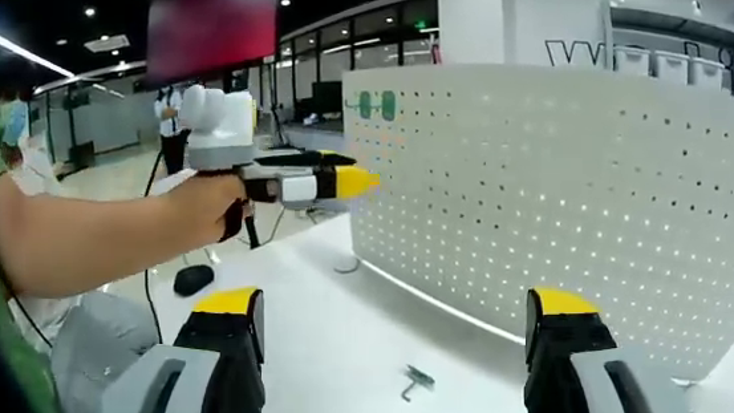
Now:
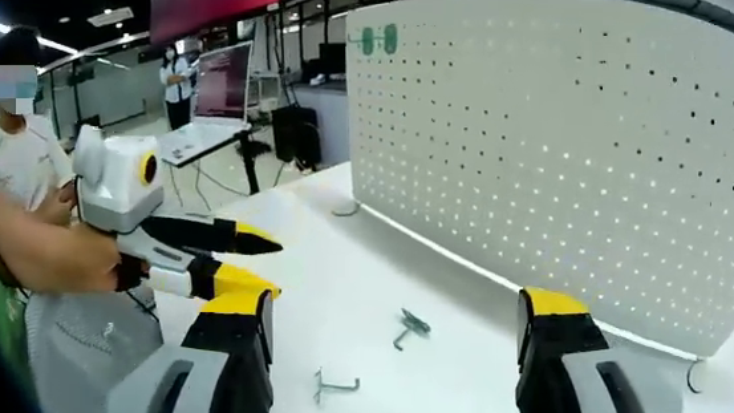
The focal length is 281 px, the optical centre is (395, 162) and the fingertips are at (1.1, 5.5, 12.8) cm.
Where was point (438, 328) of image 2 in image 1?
[443, 380]
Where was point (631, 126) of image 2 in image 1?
[625, 171]
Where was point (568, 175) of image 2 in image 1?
[565, 221]
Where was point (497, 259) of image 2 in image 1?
[496, 301]
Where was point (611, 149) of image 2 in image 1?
[606, 194]
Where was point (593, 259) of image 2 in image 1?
[591, 296]
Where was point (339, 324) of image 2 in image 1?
[348, 379]
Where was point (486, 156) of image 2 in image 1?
[485, 205]
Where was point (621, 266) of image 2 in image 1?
[618, 300]
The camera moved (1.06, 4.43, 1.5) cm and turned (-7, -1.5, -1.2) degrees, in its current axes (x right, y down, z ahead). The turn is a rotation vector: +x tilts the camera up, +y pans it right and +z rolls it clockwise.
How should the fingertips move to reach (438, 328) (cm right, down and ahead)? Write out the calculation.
Match in image 1: (443, 380)
Lens distortion: too large to triangulate
Estimated depth: about 28.9 cm
Right of the camera: about 5.1 cm
Down from the camera: about 19.7 cm
Offset = (right, down, depth) - fingertips = (5.1, 19.7, 28.9) - (1.1, 5.5, 12.8) = (4.0, 14.2, 16.1) cm
If I closed now, would that point be between the fingertips? no
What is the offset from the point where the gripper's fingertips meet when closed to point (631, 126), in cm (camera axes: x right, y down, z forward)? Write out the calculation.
Match in image 1: (625, 171)
Lens distortion: too large to triangulate
Estimated depth: about 19.3 cm
Right of the camera: about 22.2 cm
Down from the camera: about -3.4 cm
Offset = (right, down, depth) - fingertips = (22.2, -3.4, 19.3) - (1.1, 5.5, 12.8) = (21.1, -8.9, 6.5) cm
If I closed now, would that point be between the fingertips? no
